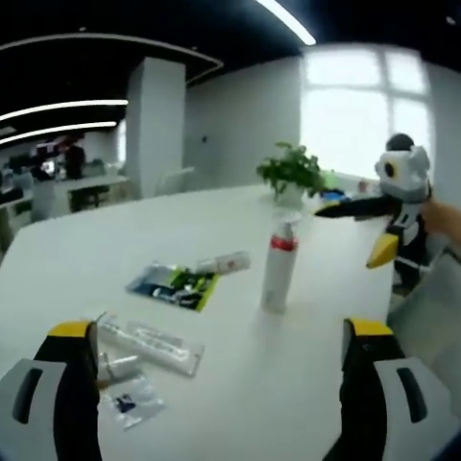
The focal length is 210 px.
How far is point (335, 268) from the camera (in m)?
0.457
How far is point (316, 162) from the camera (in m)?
1.044
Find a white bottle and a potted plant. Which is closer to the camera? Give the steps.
White bottle: at (283, 242), depth ≈ 28.5 cm
Potted plant: at (292, 173), depth ≈ 97.0 cm
Comparison: 28.5 < 97.0
Closer to the camera: white bottle
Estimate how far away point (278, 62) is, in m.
2.074
